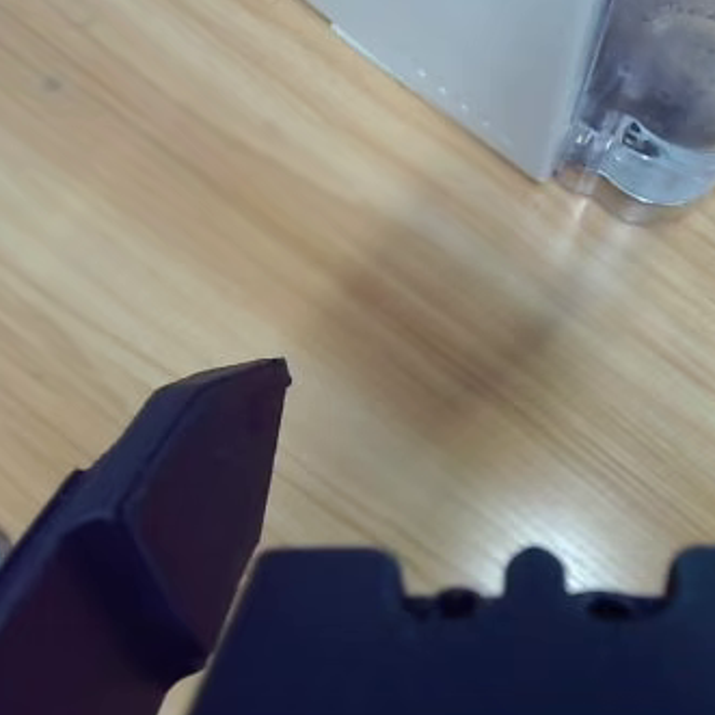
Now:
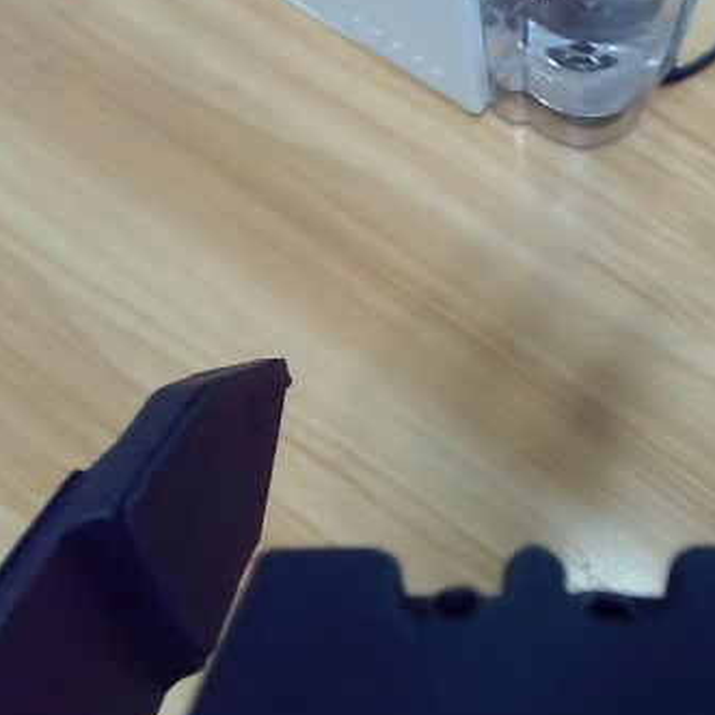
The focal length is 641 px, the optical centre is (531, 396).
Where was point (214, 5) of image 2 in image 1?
[254, 31]
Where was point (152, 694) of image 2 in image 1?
on the gripper
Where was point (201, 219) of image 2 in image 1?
[245, 276]
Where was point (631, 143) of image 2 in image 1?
[692, 223]
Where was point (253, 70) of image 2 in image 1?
[299, 111]
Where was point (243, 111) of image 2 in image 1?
[288, 157]
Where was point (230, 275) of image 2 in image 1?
[276, 340]
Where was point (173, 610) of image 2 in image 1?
on the gripper
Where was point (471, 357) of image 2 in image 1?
[528, 437]
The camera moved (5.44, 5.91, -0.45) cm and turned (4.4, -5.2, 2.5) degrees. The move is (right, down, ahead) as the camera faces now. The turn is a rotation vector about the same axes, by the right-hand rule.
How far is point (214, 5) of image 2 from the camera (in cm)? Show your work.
In image 1: (254, 31)
Lens distortion: small
Without the rotation = (254, 31) rotated by (-4.4, 5.2, -2.5) degrees = (316, 115)
Disparity in y = 115 - 5 = 110 px
Pixels from centre = 115 - 396 = -281 px
Depth = (focal length * move down - pixels from centre * move ahead) / disparity = (641 * 5.91 - (-281) * (-0.45)) / 110 = (3788.31 - 126.45) / 110 = 3661.86 / 110 = 33.3 cm
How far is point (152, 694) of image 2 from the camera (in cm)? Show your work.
In image 1: it moves with the camera, so can't triangulate
Estimated depth ≈ 8.5 cm
